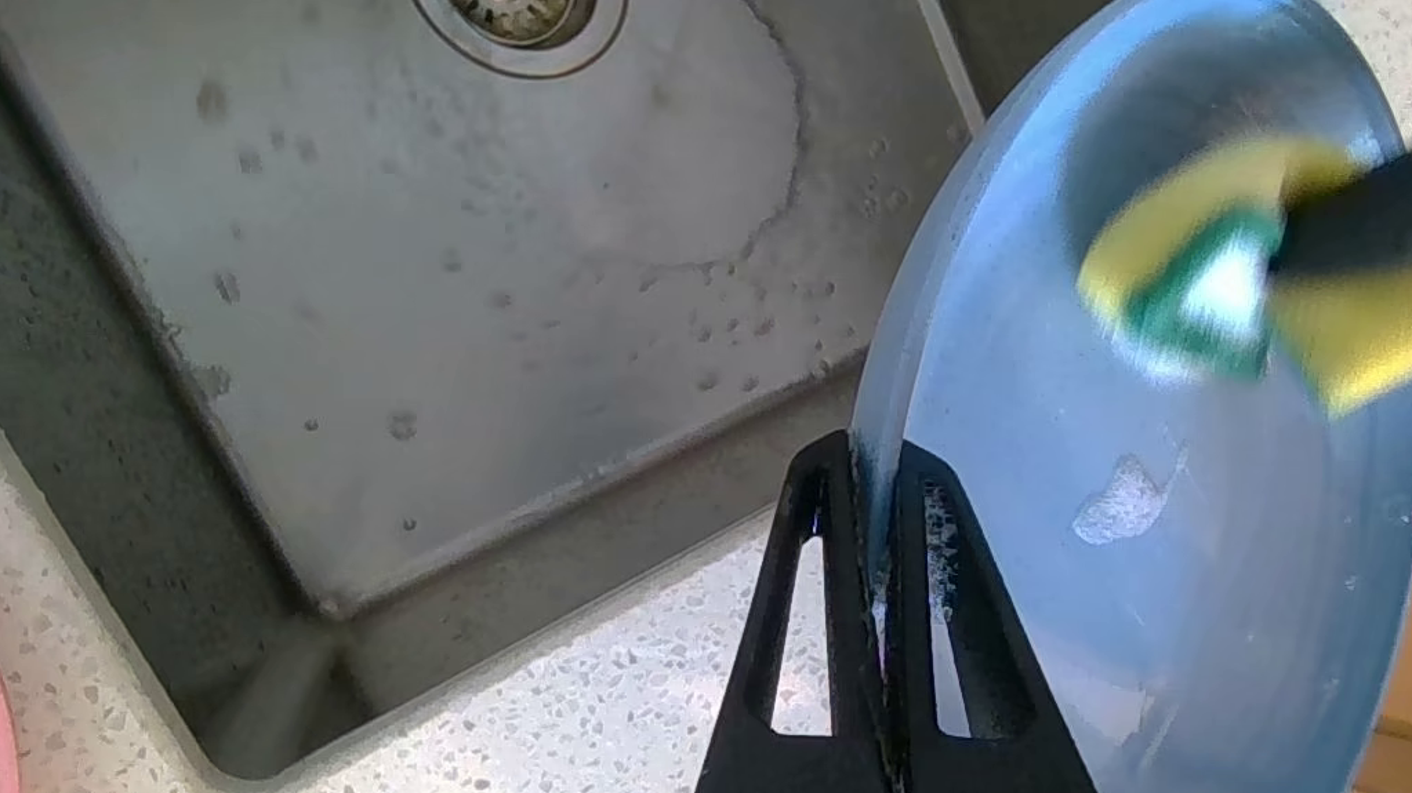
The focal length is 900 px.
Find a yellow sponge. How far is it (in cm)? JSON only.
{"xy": [1368, 326], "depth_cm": 16.9}
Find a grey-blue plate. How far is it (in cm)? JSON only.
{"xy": [1202, 516], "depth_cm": 21.9}
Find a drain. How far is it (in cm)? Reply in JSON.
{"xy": [527, 36], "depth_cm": 48.0}
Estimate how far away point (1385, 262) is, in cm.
16.4
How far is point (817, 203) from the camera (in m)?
0.548
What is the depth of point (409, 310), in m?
0.455
